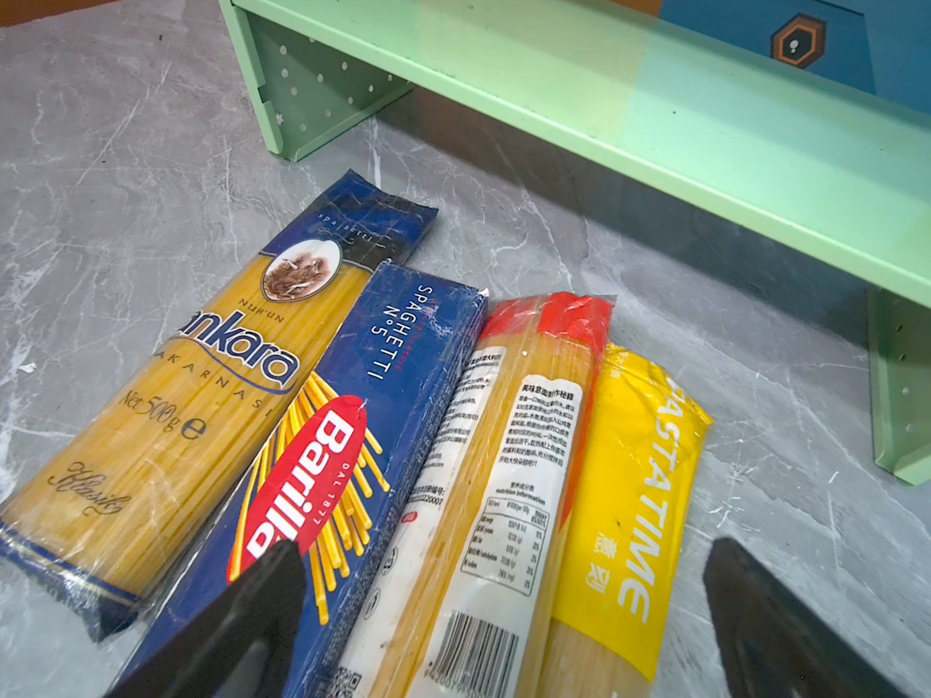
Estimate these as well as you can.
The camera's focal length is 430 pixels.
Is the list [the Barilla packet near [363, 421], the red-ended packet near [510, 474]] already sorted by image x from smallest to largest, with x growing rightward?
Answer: Yes.
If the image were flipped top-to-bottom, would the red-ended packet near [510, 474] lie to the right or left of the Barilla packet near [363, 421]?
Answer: Right.
